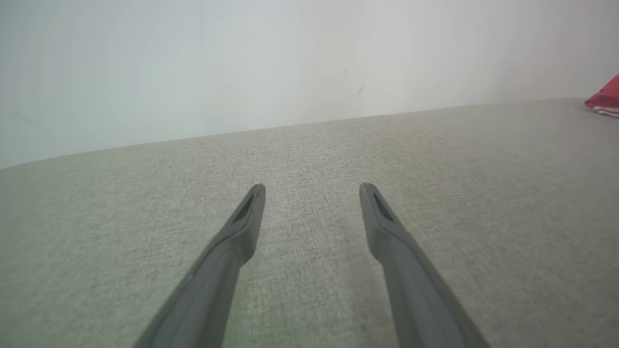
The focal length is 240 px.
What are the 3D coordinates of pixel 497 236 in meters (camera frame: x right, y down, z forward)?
(0.104, 0.029, 0.125)

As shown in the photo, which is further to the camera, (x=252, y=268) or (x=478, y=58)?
(x=478, y=58)

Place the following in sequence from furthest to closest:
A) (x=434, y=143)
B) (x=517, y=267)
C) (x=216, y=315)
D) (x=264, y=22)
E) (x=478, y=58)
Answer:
1. (x=478, y=58)
2. (x=264, y=22)
3. (x=434, y=143)
4. (x=517, y=267)
5. (x=216, y=315)

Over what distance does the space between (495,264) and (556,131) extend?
242 mm

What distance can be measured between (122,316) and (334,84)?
46.9 centimetres

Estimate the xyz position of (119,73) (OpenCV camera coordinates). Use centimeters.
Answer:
(-31.2, -18.4, 37.3)

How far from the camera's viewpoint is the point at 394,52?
45.9cm

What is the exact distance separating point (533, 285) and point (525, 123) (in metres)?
0.249

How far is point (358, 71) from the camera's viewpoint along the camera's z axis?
46.5 centimetres

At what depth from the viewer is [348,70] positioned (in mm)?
458

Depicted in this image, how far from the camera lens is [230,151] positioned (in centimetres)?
22.7

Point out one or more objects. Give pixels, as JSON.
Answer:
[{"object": "garment", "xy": [605, 99]}]

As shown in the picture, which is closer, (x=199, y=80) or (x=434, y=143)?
(x=434, y=143)

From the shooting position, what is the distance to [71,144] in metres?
0.407

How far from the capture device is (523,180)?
0.545 ft

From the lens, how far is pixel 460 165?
7.27 inches

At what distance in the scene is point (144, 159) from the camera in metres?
0.222

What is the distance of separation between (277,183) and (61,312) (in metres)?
0.132
